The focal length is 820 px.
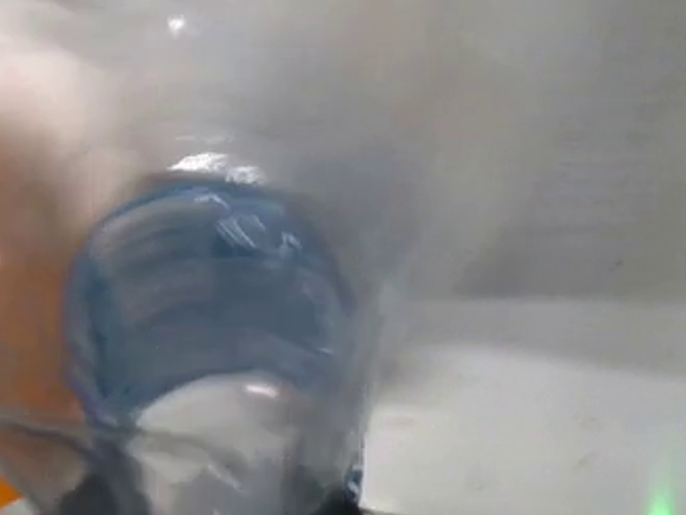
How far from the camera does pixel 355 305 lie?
170 millimetres

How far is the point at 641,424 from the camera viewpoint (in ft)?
0.641

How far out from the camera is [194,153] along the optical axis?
0.439 ft

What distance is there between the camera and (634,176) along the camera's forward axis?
123mm

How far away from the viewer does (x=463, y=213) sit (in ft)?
0.452

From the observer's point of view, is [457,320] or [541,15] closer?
[541,15]

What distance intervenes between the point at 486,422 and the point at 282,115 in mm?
118

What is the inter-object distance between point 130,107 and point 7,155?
0.028 m

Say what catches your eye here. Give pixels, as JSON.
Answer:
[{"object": "blue-labelled clear bottle", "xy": [207, 411]}]

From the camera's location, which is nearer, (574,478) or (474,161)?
(474,161)

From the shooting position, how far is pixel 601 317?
0.518ft

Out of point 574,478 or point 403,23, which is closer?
point 403,23

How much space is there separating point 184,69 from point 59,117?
2.5cm

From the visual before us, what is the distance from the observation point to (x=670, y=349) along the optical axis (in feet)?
0.535

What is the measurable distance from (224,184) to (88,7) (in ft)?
0.119

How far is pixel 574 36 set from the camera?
10.4 cm

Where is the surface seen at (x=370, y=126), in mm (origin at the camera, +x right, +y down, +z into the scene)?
(4, -19, 124)

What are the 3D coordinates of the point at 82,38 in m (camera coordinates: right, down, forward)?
(-0.037, -0.031, 0.118)
